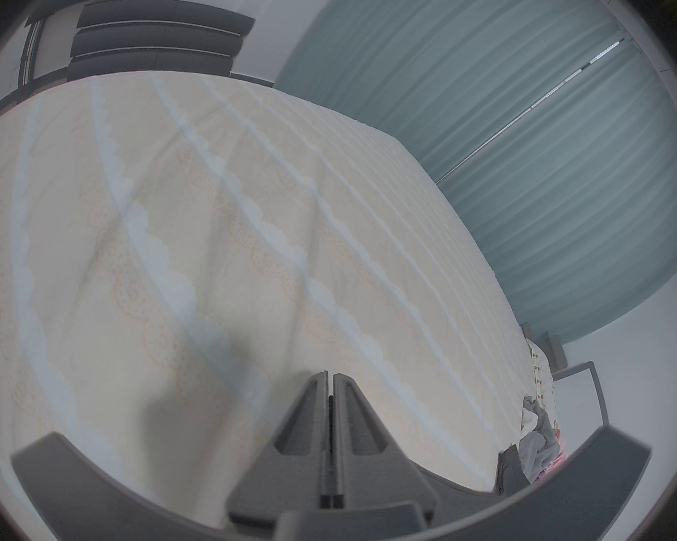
Depth order question: does point (209, 203) come after point (499, 258) going away from the camera? Return a boolean.
Answer: false
Looking at this photo, is point (234, 376) or point (208, 126) farther from where the picture was taken?
Answer: point (208, 126)
Judging by depth only, is point (332, 306) nearer to the viewer than point (496, 224)? Return a boolean.
Answer: true
Give me the range from the camera to point (261, 253).
Answer: around 4.9 in
how far point (332, 306) from point (496, 224)
Answer: around 57.4 in
How far are point (261, 253) and point (499, 258) from each other?
Answer: around 62.0 in
If I drew a straight line from point (208, 126) to point (234, 376), how long would it be?
Answer: around 8.7 in
